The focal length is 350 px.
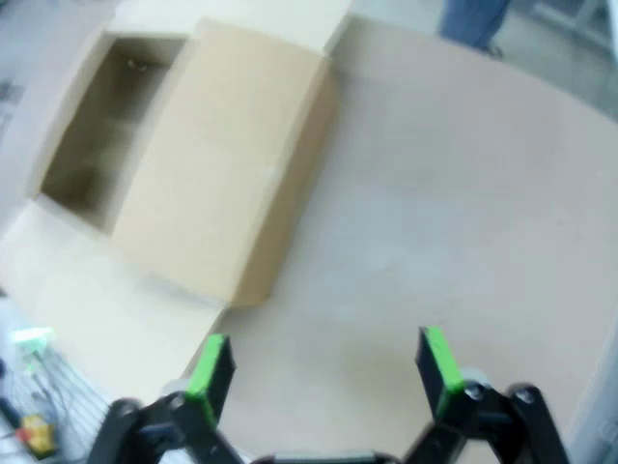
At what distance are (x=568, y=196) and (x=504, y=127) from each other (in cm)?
11.2

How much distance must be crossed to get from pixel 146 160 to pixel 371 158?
0.236 metres

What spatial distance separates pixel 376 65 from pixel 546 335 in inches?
14.82

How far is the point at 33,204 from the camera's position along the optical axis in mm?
361

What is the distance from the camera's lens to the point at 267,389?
0.378m

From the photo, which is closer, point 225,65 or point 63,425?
point 225,65

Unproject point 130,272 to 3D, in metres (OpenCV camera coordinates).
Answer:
(-0.174, 0.030, 0.310)

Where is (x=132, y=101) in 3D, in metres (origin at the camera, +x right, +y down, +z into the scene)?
(-0.271, -0.214, 0.459)

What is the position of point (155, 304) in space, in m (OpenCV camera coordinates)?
(-0.139, 0.058, 0.293)

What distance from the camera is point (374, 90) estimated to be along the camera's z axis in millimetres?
388

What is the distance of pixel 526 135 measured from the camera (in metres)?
0.345

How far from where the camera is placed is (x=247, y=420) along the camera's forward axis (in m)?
0.379

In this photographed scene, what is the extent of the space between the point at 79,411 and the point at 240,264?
669mm

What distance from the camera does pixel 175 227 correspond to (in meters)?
0.283

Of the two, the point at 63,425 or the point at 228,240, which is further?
the point at 63,425

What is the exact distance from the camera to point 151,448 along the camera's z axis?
0.085 m

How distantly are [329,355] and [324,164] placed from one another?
0.212m

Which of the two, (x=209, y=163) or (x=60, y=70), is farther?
(x=60, y=70)

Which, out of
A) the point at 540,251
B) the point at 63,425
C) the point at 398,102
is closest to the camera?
the point at 540,251

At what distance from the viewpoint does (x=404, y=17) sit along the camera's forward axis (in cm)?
115.1

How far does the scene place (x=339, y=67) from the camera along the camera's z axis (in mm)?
400

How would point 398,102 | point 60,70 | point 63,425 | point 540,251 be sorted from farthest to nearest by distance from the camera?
point 63,425, point 60,70, point 398,102, point 540,251

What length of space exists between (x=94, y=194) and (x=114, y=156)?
6.7 cm
